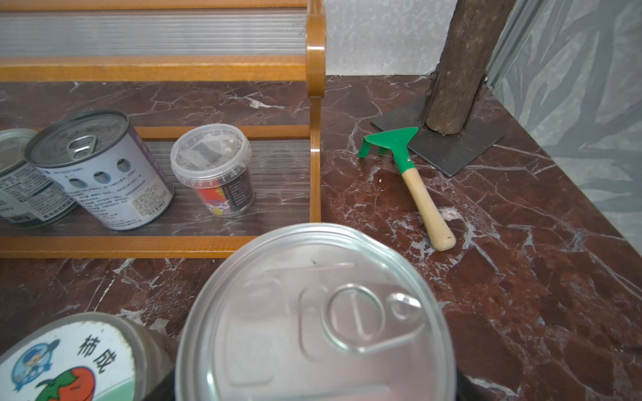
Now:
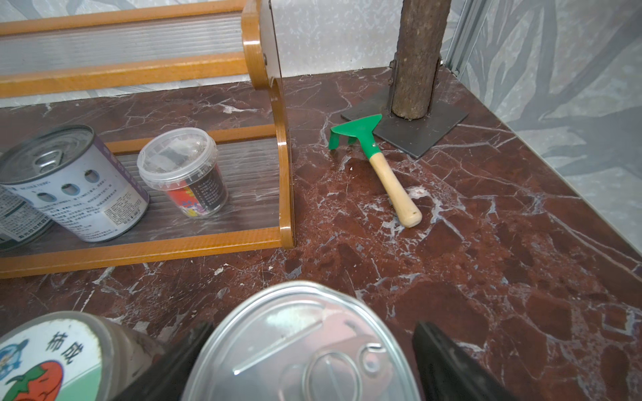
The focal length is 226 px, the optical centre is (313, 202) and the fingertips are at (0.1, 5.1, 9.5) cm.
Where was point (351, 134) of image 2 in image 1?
[385, 146]
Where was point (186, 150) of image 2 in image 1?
[219, 147]
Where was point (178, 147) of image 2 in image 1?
[211, 143]
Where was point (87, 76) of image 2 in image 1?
[137, 67]
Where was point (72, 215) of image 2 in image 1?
[99, 202]
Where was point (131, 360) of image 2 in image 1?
[160, 370]
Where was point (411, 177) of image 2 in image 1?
[443, 196]
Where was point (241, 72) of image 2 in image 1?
[298, 78]
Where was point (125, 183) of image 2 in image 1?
[154, 174]
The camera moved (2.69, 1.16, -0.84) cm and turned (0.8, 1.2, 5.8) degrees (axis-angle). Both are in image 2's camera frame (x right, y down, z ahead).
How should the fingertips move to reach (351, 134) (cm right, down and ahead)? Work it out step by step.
Match in image 1: (385, 146)
Lens distortion: small
Without the rotation = (385, 146) rotated by (-0.8, -1.2, -5.8) degrees = (374, 143)
Parallax in x = 374 - 351 = 23 px
Pixels from centre = 374 - 313 = 61 px
Depth = (focal length * move right - pixels from centre * move ahead) / parallax = (226 * 2.69 - 61 * (-0.84)) / 23 = (607.94 - (-51.24)) / 23 = 659.18 / 23 = 28.7 cm
Right of the camera: about 4.8 cm
Down from the camera: about -8.0 cm
From the fingertips = (right, down, depth) - fingertips = (4.8, -8.0, 28.7) - (0.1, 5.1, 9.5) = (4.7, -13.1, 19.2) cm
If I closed now, would that point be between the fingertips? no
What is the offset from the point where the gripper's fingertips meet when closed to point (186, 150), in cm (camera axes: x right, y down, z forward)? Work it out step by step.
Match in image 1: (219, 147)
Lens distortion: small
Without the rotation = (219, 147) rotated by (-0.8, -1.2, -5.8) degrees = (209, 160)
Parallax in x = 209 - 186 = 23 px
Pixels from centre = 209 - 313 = -104 px
Depth = (focal length * move right - pixels from centre * move ahead) / parallax = (226 * 2.69 - (-104) * (-0.84)) / 23 = (607.94 - 87.36) / 23 = 520.58 / 23 = 22.6 cm
Right of the camera: about -12.7 cm
Down from the camera: about -4.9 cm
From the fingertips = (right, down, depth) - fingertips = (-12.7, -4.9, 22.6) - (0.1, 5.1, 9.5) = (-12.8, -10.0, 13.1) cm
If I closed now, would that point be between the fingertips? no
